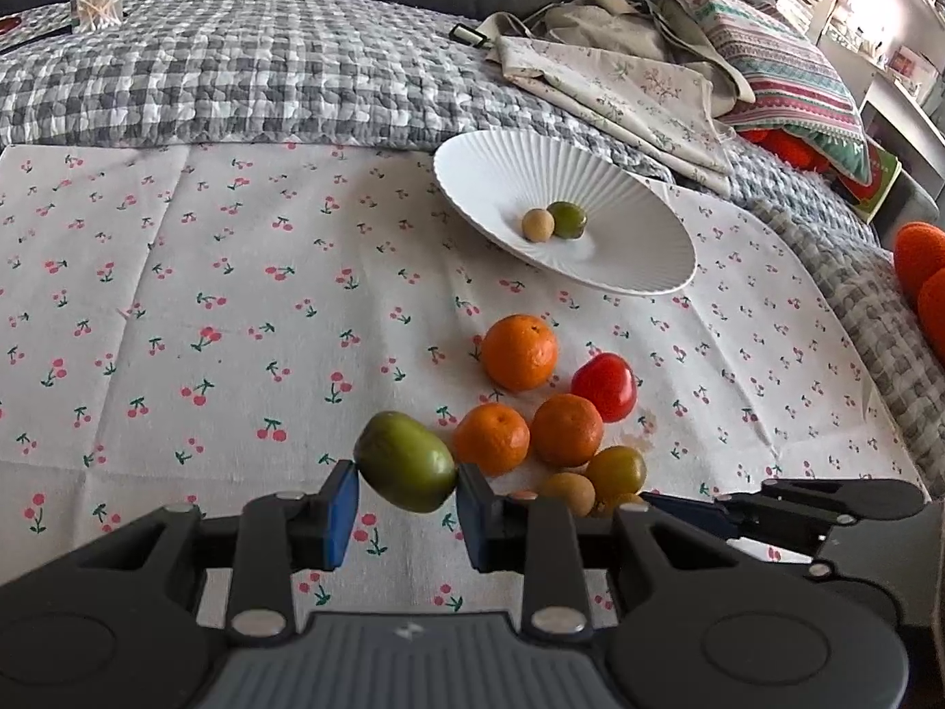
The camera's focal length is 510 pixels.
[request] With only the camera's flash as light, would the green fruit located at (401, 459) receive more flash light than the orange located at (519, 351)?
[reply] yes
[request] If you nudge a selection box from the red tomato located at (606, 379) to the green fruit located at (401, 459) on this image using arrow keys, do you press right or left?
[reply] left
